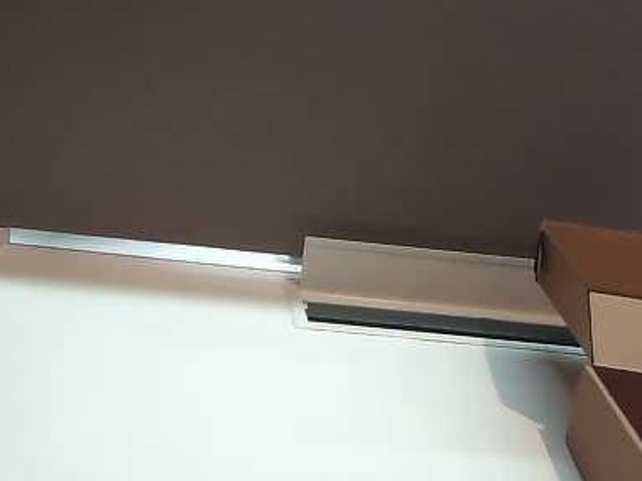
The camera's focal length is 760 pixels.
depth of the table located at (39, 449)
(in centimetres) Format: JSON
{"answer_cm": 43.8}
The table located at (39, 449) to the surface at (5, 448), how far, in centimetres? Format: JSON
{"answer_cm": 2.0}
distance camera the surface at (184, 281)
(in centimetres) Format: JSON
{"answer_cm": 75.3}
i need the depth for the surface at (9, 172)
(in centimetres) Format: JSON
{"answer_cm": 75.6}
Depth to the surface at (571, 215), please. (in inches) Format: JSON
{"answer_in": 32.4}
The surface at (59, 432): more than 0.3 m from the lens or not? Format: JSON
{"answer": true}
